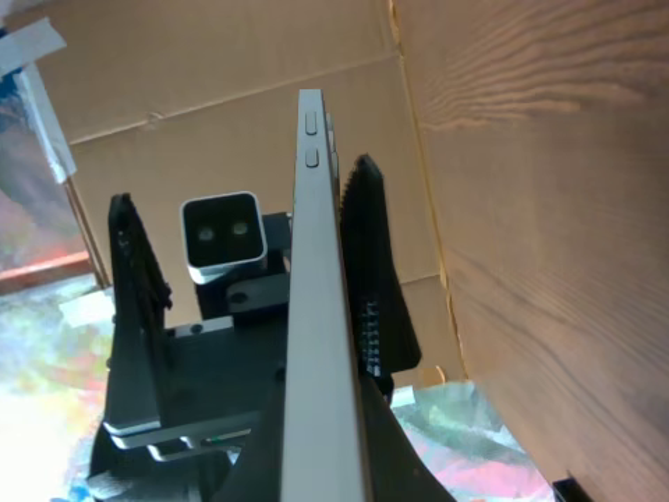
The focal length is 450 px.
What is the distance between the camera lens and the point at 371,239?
0.14 metres

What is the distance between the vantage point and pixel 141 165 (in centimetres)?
73.4

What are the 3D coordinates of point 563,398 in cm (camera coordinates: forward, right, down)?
(45.2, 22.3, 14.3)

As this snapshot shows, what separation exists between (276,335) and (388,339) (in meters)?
0.06

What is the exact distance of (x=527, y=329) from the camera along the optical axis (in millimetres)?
499

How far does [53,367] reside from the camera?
0.80m

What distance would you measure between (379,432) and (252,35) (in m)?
0.74

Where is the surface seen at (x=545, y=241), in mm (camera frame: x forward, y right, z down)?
(410, 186, -8)

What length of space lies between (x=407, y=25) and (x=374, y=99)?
119 mm

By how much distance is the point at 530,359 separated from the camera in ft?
1.69

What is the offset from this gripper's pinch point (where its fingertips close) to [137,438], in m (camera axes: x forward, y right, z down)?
(0.051, -0.059, 0.028)

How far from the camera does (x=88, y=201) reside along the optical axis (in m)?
0.74

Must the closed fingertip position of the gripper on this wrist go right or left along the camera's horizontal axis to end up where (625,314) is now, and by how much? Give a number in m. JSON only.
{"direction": "right", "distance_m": 0.206}

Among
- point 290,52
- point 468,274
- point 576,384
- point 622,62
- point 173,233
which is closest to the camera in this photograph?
point 622,62

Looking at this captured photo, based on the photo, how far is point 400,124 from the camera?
0.74 metres

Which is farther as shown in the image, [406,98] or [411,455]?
[406,98]

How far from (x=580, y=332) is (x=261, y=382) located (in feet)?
1.03

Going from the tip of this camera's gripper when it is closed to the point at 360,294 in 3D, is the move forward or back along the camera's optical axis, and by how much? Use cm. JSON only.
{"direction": "forward", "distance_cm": 5.1}

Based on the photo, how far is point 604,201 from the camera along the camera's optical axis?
31.3 centimetres

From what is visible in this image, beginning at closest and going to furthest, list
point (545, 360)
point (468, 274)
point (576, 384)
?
point (576, 384) → point (545, 360) → point (468, 274)

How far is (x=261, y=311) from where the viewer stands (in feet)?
0.66

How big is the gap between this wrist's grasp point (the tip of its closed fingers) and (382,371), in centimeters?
6.6

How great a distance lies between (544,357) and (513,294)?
7.4 centimetres

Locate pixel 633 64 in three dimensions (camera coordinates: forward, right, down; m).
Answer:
(0.256, 0.164, -0.102)

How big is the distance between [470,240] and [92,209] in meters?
0.61

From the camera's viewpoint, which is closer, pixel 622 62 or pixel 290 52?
pixel 622 62

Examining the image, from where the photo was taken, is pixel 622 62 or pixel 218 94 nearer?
pixel 622 62
